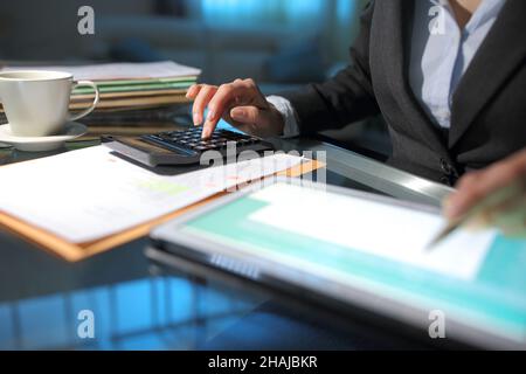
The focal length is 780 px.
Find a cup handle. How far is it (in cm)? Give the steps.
Pixel: (92, 103)
Opposite edges: (80, 118), (90, 81)
Span in the image = √((90 − 80)² + (118 − 81)²) = 38 px
Physical span ≈ 4.7 cm
Distance = focal length × physical span / span in the image = 780 × 4.7 / 38 = 96.5 cm
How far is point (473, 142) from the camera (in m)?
0.862
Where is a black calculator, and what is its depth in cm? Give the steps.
Pixel: (184, 146)
Opposite edges: (104, 144), (270, 144)
Span in the image = 270 − 104 = 166 px
Physical span ≈ 17.0 cm
Distance = focal length × physical span / span in the image = 780 × 17.0 / 166 = 79.9 cm
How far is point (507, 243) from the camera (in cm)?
58.6
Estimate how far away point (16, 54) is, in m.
1.274
